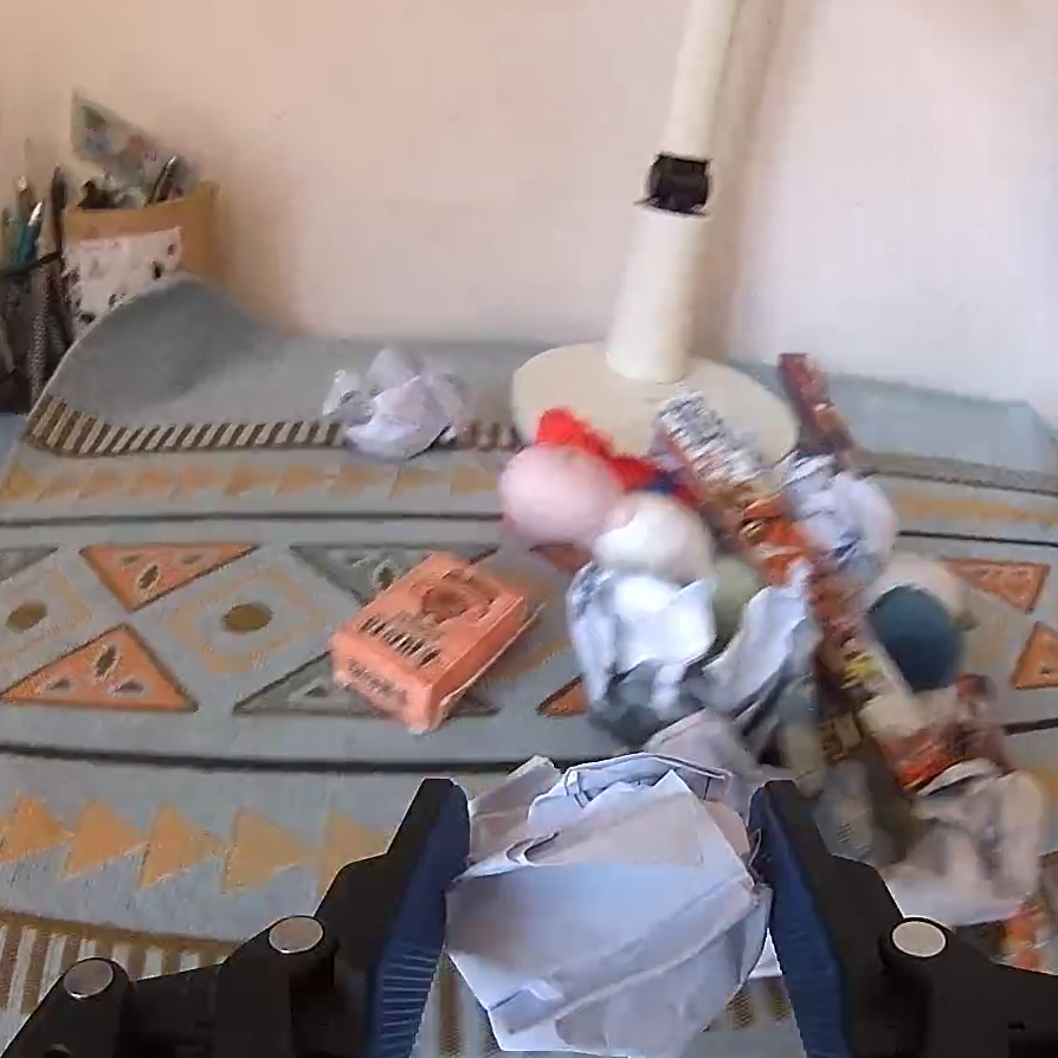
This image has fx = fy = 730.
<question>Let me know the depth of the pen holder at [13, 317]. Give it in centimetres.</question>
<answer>30.3 centimetres</answer>
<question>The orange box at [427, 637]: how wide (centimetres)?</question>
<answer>6.1 centimetres</answer>
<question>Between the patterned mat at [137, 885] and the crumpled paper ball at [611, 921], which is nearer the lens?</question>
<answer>the crumpled paper ball</answer>
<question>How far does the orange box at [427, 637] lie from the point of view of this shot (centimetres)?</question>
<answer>21.9 centimetres</answer>
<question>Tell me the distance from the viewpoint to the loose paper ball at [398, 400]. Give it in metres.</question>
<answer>0.307 metres</answer>
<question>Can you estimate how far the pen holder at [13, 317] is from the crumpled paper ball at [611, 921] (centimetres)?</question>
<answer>46.7 centimetres</answer>
